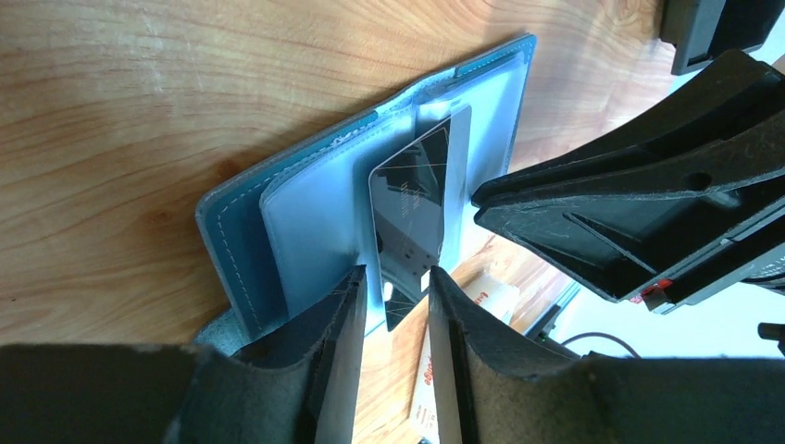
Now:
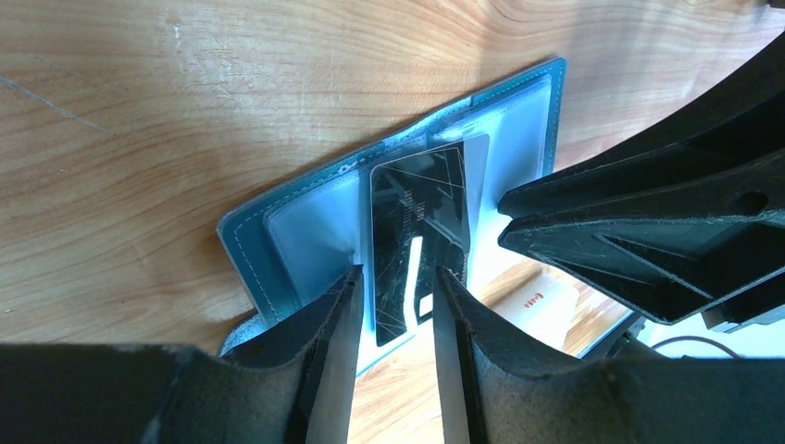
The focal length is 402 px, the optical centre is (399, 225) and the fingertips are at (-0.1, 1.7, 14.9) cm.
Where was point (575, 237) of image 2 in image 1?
[547, 215]
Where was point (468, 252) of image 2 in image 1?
[442, 243]
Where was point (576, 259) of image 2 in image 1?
[543, 239]
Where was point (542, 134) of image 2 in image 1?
[511, 121]
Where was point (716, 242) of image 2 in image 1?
[658, 224]
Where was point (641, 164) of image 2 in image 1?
[606, 159]
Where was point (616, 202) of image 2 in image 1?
[587, 181]
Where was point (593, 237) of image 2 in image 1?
[564, 215]
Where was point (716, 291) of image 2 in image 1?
[658, 267]
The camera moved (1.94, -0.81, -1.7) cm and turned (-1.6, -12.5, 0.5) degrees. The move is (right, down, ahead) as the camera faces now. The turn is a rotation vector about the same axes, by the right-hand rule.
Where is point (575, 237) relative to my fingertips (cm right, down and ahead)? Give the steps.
Same point in image 1: (547, 215)
Lens distortion: small
With the camera's turn undone = (547, 215) rotated by (1.6, 12.5, -0.5) degrees = (657, 200)
Parallax in x = 657 - 575 = 82 px
Pixels from centre = 657 - 399 = 258 px
Depth = (focal length * move right - pixels from centre * move ahead) / parallax = (402 * 1.94 - 258 * (-1.7)) / 82 = (779.88 - (-438.6)) / 82 = 1218.48 / 82 = 14.9 cm
Right of the camera = (x - centre x) * depth / focal length = (575 - 399) * 14.9 / 402 = 6.5 cm
Down from the camera = (y - centre y) * depth / focal length = (237 - 225) * 14.9 / 402 = 0.4 cm
Offset = (right, down, depth) - fingertips = (6.5, 0.4, 14.9) - (-0.1, 1.7, 14.9) = (6.6, -1.3, 0.0) cm
If I closed now, would that point be between the fingertips? no
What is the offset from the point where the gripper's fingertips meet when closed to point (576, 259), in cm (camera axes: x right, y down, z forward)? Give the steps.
Same point in image 1: (543, 239)
Lens distortion: small
With the camera's turn undone = (543, 239) rotated by (1.6, 12.5, -0.5) degrees = (652, 227)
Parallax in x = 652 - 576 = 76 px
Pixels from centre = 652 - 399 = 253 px
Depth = (focal length * move right - pixels from centre * move ahead) / parallax = (402 * 1.94 - 253 * (-1.7)) / 76 = (779.88 - (-430.1)) / 76 = 1209.98 / 76 = 15.9 cm
Right of the camera = (x - centre x) * depth / focal length = (576 - 399) * 15.9 / 402 = 7.0 cm
Down from the camera = (y - centre y) * depth / focal length = (259 - 225) * 15.9 / 402 = 1.3 cm
Offset = (right, down, depth) - fingertips = (7.0, 1.3, 15.9) - (-0.1, 1.7, 14.9) = (7.1, -0.4, 1.0) cm
If I closed now, would that point be between the fingertips? no
